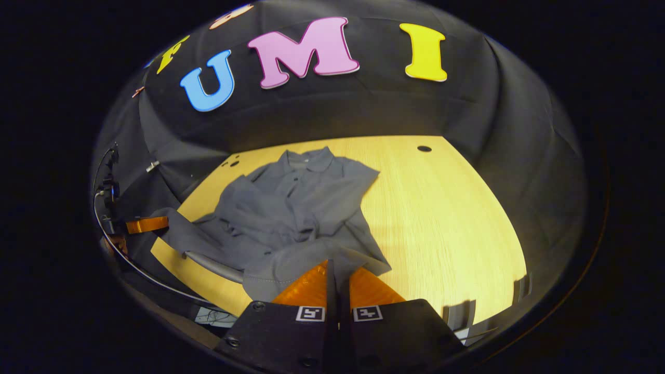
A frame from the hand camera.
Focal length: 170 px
**Question:** Which of the shirt located at (296, 202) and pixel (240, 185) is at the front, depth-wise?
**Answer:** The shirt located at (296, 202)

**Question:** Using depth, how far is the table located at (447, 218) from the shirt located at (296, 202)? Use centimetres.
**Answer:** Roughly 33.9 cm

**Question:** I'd like the distance from the camera to pixel (390, 78). Use centimetres.
**Answer:** Roughly 41.3 cm

**Question:** i need the depth for pixel (389, 218)
Use centimetres.
**Answer:** Roughly 32.7 cm

**Question:** which of pixel (428, 186) and pixel (320, 219) does the camera see from farther away
**Answer:** Pixel (428, 186)

